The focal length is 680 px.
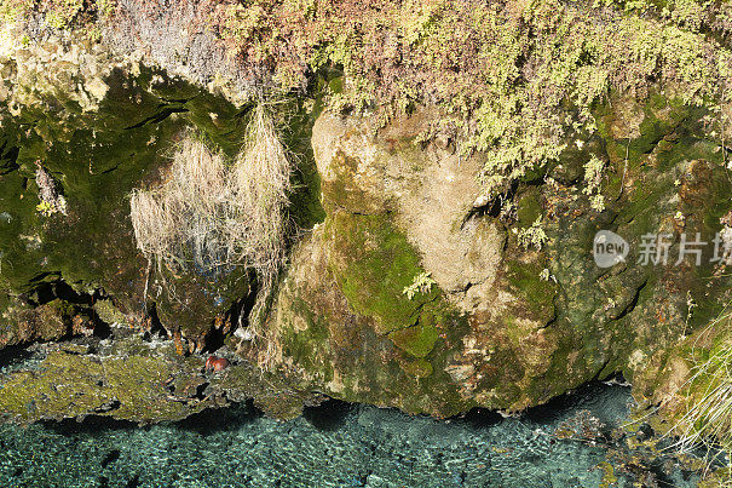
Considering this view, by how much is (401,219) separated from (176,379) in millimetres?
2476

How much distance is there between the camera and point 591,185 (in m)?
5.14

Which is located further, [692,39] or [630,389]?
[630,389]

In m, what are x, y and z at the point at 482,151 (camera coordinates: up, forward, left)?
(0.67, 4.95, -0.85)

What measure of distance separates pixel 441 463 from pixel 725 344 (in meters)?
2.28

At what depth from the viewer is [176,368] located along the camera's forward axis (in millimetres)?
6053

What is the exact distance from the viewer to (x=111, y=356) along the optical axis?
6202 millimetres

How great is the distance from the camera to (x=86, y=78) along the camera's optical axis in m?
5.25

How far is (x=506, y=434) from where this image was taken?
5.33 meters

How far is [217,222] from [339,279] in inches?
46.1

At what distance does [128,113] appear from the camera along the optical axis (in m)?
5.39

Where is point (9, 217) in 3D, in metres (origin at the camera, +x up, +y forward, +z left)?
(0.23, 5.95, 3.10)

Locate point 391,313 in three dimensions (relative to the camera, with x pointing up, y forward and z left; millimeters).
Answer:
(-541, 5302, -200)

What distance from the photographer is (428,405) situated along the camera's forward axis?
5.43 meters

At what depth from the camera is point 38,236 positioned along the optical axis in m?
6.06

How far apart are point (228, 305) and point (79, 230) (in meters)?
1.47

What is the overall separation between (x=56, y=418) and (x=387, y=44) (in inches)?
154

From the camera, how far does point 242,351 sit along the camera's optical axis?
20.4 ft

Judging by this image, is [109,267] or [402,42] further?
[109,267]

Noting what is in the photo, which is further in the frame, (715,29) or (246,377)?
(246,377)

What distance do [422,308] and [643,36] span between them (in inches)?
99.6
